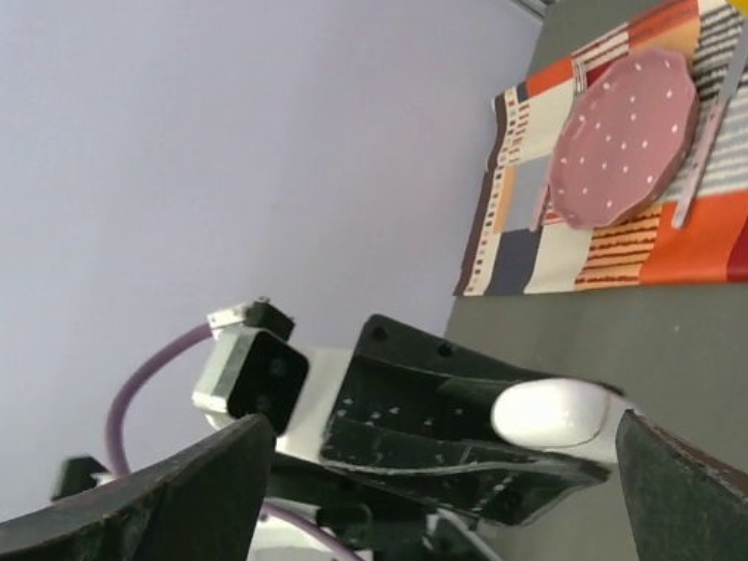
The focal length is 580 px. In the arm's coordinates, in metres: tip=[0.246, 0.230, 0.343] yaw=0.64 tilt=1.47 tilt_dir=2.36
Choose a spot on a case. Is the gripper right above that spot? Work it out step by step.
Case: at (555, 413)
Where the gripper would land: right of the picture
Error right in the picture ≈ -0.012 m
Error up in the picture ≈ 0.022 m
Picture right, in the arm's axes = (cos(yaw), sin(yaw)) = (cos(0.64), sin(0.64)) = (0.802, 0.597)
Picture up, in the arm's axes = (-sin(yaw), cos(yaw)) = (-0.597, 0.802)
Move = error right · picture right + error up · picture up = -0.012 · (0.802, 0.597) + 0.022 · (-0.597, 0.802) = (-0.023, 0.010) m
New position = tip + move = (0.246, 0.230) + (-0.023, 0.010) = (0.223, 0.240) m
Length of the move = √((-0.023)² + 0.010²) = 0.025 m
Lined up (within 0.02 m)? 0.025 ≥ 0.02, so no
